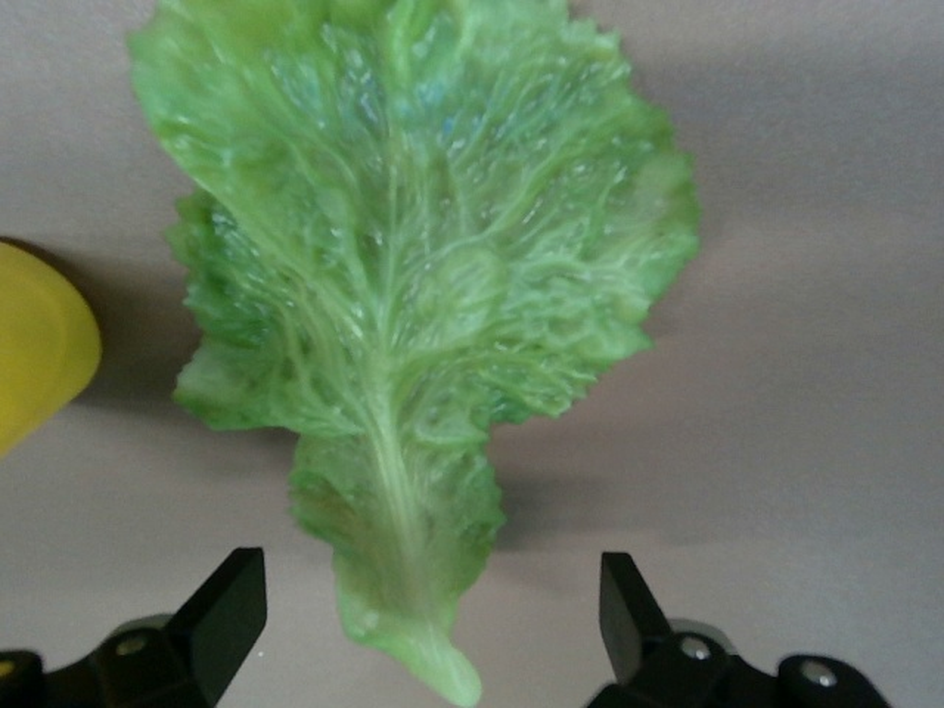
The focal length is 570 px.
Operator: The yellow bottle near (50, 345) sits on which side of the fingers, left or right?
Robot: left
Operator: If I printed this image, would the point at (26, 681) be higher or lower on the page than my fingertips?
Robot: lower
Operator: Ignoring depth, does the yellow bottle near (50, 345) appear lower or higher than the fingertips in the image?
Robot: higher
